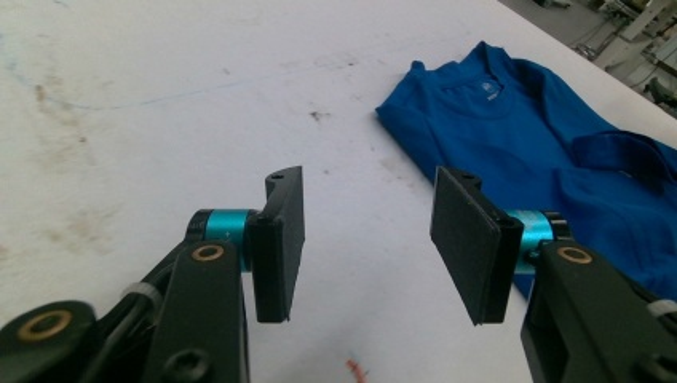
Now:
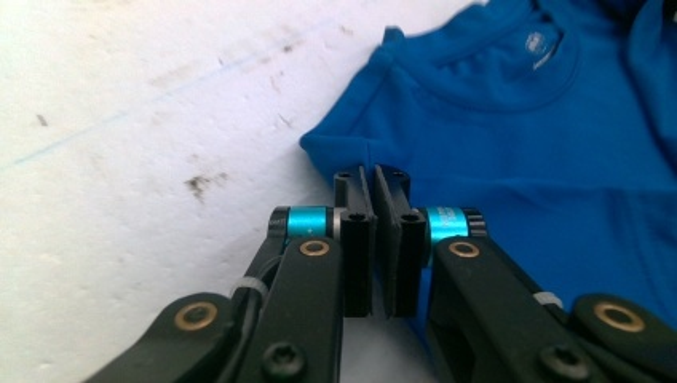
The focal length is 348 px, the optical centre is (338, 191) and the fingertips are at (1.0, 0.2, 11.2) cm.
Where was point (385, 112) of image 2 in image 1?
[416, 105]
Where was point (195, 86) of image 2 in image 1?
[304, 72]
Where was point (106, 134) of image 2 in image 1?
[262, 84]
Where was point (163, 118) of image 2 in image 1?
[290, 83]
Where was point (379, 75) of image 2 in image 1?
[412, 85]
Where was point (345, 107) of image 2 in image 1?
[396, 98]
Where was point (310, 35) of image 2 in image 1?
[362, 60]
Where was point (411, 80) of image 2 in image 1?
[429, 91]
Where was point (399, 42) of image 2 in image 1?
[422, 70]
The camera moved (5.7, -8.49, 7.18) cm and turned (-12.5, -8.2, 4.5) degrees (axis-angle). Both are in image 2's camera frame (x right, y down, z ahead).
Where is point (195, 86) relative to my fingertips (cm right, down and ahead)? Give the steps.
Same point in image 1: (304, 72)
Lens distortion: small
With the camera's turn undone = (304, 72) rotated by (12.5, 8.2, -4.5) degrees = (340, -19)
Parallax in x = 340 − 195 = 145 px
Pixels from centre = 340 − 338 = 2 px
Depth = (focal length × move right − pixels from centre × move ahead) ÷ parallax = (348 × 5.7 − 2 × 7.18) ÷ 145 = (1983.6 − 14.36) ÷ 145 = 1969.24 ÷ 145 = 13.6 cm
Right of the camera = (x − centre x) × depth ÷ focal length = (195 − 338) × 13.6 ÷ 348 = -5.6 cm
Down from the camera = (y − centre y) × depth ÷ focal length = (86 − 191) × 13.6 ÷ 348 = -4.1 cm
Offset = (right, down, depth) − fingertips = (-5.6, -4.1, 13.6) − (1.0, 0.2, 11.2) = (-6.6, -4.3, 2.4) cm
Between the fingers? no
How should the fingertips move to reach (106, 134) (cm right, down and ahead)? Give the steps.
Same point in image 1: (262, 84)
Lens distortion: small
With the camera's turn undone = (262, 84) rotated by (12.5, 8.2, -4.5) degrees = (297, 2)
Parallax in x = 297 − 106 = 191 px
Pixels from centre = 297 − 338 = -41 px
Depth = (focal length × move right − pixels from centre × move ahead) ÷ parallax = (348 × 5.7 − (-41) × 7.18) ÷ 191 = (1983.6 − (-294.38)) ÷ 191 = 2277.98 ÷ 191 = 11.9 cm
Right of the camera = (x − centre x) × depth ÷ focal length = (106 − 338) × 11.9 ÷ 348 = -7.9 cm
Down from the camera = (y − centre y) × depth ÷ focal length = (134 − 191) × 11.9 ÷ 348 = -1.9 cm
Offset = (right, down, depth) − fingertips = (-7.9, -1.9, 11.9) − (1.0, 0.2, 11.2) = (-8.9, -2.1, 0.7) cm
Between the fingers? no
